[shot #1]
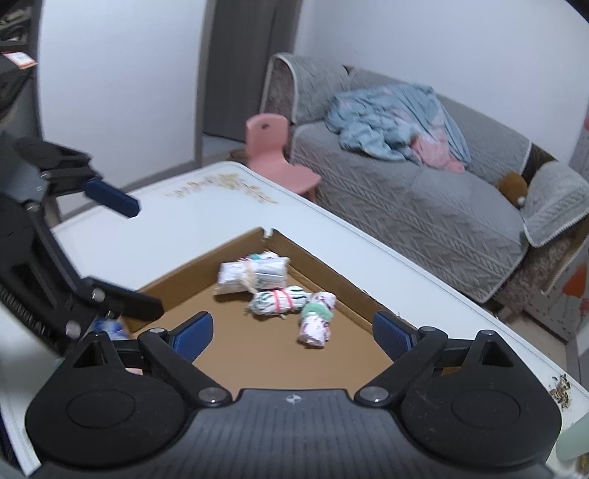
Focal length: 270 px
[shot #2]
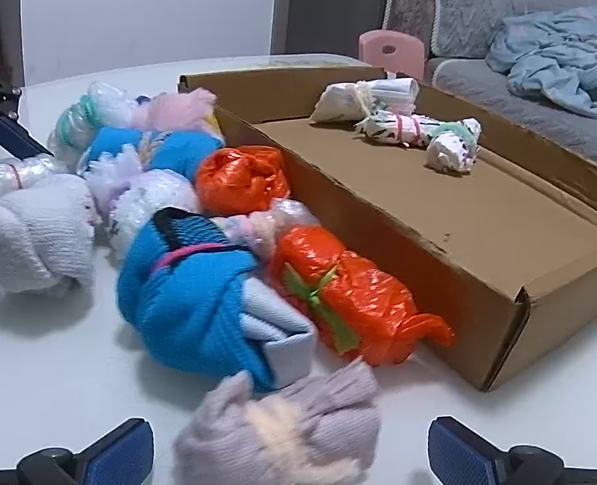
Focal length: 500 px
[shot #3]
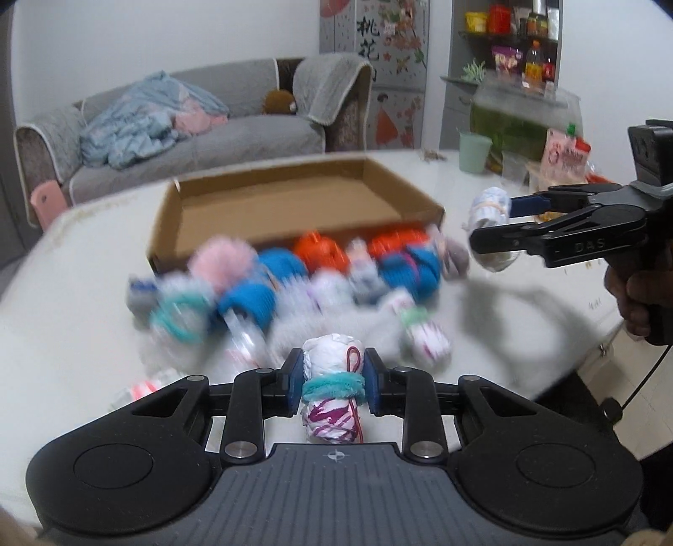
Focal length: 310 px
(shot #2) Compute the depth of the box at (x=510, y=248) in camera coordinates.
11.1 in.
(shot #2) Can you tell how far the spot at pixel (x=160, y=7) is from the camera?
53.4 in.
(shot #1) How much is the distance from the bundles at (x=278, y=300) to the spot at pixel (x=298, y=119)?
45.2 in.
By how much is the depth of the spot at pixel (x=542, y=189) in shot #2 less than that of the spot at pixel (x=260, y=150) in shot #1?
29.9 in.
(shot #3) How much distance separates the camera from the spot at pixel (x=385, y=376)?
4.4 in.
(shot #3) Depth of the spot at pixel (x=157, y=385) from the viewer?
7.3 in.
